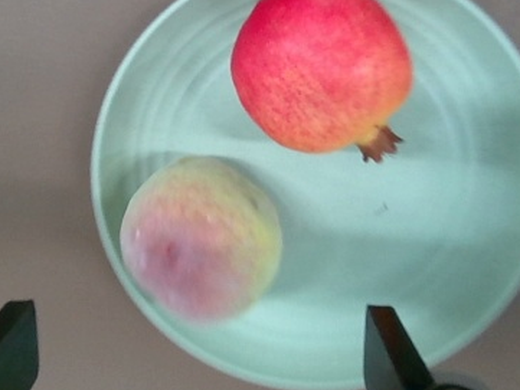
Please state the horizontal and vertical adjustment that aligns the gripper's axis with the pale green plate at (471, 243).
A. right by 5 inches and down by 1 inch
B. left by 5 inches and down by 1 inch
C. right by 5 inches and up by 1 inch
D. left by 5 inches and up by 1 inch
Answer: A.
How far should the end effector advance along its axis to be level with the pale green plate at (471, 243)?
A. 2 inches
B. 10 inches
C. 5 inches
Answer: C.
